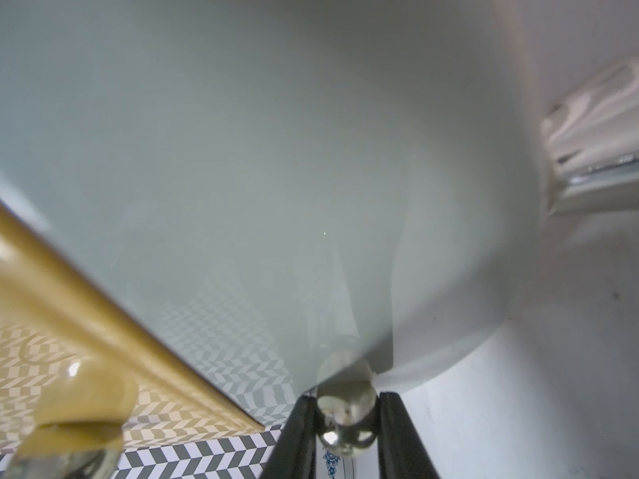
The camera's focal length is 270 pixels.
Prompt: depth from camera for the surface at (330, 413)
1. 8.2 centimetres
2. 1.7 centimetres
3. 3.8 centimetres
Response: 1.

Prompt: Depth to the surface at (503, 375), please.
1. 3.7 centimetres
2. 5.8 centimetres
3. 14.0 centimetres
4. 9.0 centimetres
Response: 4.

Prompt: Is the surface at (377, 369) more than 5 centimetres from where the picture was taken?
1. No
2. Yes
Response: 2.

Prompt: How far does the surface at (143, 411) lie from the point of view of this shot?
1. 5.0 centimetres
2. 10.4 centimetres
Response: 2.

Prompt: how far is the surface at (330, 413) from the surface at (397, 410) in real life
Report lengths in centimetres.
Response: 2.0 centimetres

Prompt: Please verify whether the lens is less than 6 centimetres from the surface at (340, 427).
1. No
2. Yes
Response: 1.

